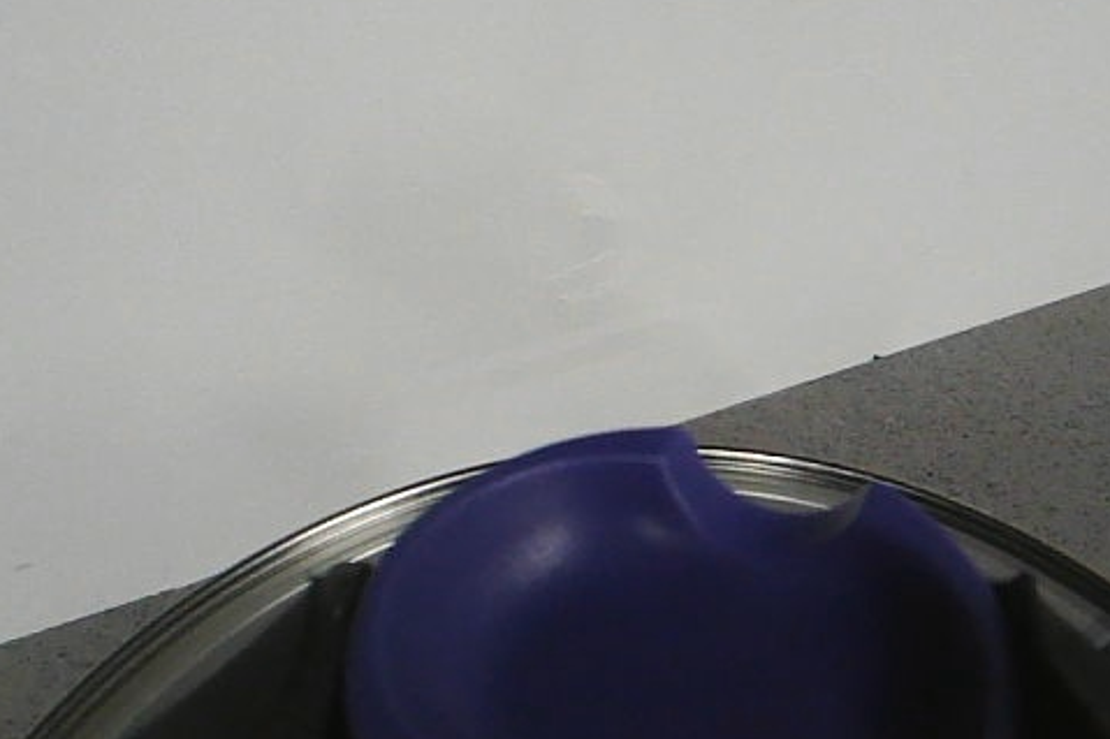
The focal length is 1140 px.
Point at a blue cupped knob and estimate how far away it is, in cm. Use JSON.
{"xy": [650, 698], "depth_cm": 10.9}
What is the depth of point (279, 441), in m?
0.381
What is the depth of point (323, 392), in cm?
38.1
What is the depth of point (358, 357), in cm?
38.1
